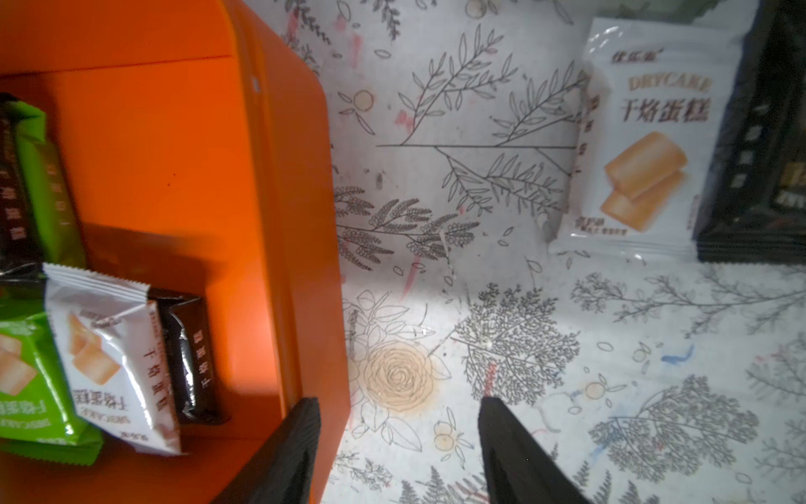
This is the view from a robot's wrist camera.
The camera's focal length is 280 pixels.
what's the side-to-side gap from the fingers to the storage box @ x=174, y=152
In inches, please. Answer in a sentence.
The left-right offset of the storage box @ x=174, y=152 with respect to the end effector is 4 inches to the left.
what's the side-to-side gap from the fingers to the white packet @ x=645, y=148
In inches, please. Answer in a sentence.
The left-right offset of the white packet @ x=645, y=148 with respect to the end effector is 4 inches to the right.
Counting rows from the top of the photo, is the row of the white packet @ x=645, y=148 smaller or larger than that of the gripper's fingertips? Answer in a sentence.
The row number is smaller for the white packet @ x=645, y=148.
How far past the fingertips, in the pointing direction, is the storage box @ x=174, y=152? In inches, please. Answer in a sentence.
In the pointing direction, the distance still to close between the jaws and the storage box @ x=174, y=152 is 3 inches.
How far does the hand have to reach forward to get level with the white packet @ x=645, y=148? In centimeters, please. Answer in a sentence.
The white packet @ x=645, y=148 lies ahead of the gripper tips, along the gripper axis, by 5 centimeters.
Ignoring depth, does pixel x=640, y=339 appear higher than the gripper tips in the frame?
Yes.
